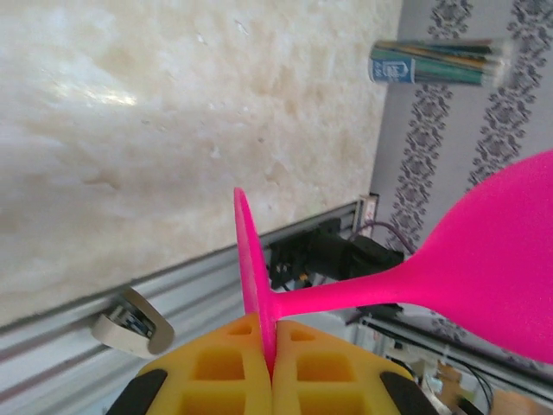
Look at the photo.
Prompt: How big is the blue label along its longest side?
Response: approx. 7.0 cm

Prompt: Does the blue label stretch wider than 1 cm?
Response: yes

